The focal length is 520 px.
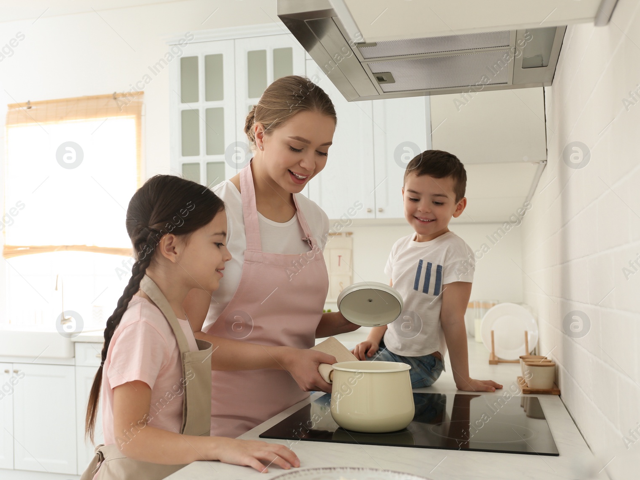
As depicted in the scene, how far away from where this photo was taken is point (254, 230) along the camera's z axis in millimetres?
1062

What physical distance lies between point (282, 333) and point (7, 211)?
2.97 m

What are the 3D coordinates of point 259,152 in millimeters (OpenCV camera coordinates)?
(-133, -190, 1141)

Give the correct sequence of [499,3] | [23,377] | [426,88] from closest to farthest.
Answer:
1. [499,3]
2. [426,88]
3. [23,377]

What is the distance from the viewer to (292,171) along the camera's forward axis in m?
1.06

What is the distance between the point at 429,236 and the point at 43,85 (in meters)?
2.94

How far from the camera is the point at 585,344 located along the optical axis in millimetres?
794

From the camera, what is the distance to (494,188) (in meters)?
1.75

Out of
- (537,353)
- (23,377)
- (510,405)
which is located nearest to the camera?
(510,405)

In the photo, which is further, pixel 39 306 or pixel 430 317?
pixel 39 306

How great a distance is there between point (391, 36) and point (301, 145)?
35 centimetres

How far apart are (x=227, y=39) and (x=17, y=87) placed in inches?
60.7

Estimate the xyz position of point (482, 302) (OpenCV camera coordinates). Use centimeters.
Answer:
(80, 31, 258)

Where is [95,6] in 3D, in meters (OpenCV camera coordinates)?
(-1.35, -1.40, 3.15)

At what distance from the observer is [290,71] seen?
2.75 meters

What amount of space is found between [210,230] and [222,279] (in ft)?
0.39

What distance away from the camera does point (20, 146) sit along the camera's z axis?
3.34 metres

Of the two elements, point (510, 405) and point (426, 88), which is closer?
point (510, 405)

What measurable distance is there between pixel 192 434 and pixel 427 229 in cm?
78

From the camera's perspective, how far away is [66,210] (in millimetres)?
3235

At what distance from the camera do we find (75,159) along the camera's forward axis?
10.7 feet

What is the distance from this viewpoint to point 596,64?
0.67 metres

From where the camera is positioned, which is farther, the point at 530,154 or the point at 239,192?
the point at 530,154
